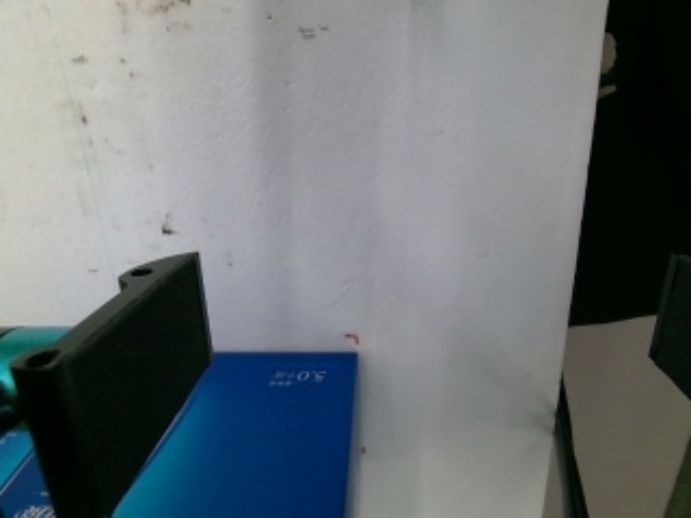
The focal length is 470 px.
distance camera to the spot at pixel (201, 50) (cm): 26
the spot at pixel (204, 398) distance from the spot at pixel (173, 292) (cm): 21
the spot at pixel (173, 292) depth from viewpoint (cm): 9
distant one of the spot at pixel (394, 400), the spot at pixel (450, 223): spot at pixel (394, 400)
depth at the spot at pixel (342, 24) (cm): 25
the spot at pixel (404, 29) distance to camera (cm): 25
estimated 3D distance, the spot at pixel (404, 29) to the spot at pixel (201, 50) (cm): 11
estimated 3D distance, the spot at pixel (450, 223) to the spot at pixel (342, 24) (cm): 13
